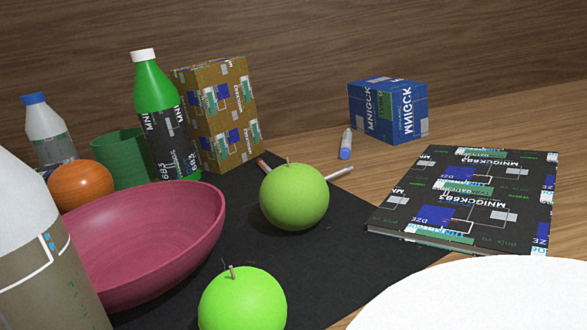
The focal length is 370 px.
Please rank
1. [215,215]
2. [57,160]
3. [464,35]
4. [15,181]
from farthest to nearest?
[464,35]
[57,160]
[215,215]
[15,181]

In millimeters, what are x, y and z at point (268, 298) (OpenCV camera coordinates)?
(-16, 85, 237)

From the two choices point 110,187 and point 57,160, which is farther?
point 57,160

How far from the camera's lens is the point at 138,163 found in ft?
1.882

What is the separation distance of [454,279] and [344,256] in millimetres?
98

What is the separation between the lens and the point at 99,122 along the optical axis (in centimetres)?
84.7

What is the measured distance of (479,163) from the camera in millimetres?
439

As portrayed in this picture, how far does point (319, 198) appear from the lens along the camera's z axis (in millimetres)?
361

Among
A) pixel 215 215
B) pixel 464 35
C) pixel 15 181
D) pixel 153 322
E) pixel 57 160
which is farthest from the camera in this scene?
pixel 464 35

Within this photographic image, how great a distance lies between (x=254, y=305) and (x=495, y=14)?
90.0 centimetres

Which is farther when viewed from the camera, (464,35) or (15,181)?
(464,35)

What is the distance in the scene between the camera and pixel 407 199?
0.390 m

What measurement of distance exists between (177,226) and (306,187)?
0.163m

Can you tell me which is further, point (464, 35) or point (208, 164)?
point (464, 35)

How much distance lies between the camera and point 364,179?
47.6cm

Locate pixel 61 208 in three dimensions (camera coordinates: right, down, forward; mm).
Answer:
(-299, 56, 480)

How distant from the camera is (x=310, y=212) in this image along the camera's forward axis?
358 millimetres

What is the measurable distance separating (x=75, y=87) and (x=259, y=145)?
1.587 feet

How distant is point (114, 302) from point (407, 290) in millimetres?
212

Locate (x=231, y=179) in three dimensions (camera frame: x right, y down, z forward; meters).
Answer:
(-0.091, 0.021, 0.547)

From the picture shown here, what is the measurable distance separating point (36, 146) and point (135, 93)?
205 millimetres

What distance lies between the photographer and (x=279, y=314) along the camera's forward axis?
24.0cm

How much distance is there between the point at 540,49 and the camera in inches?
35.14
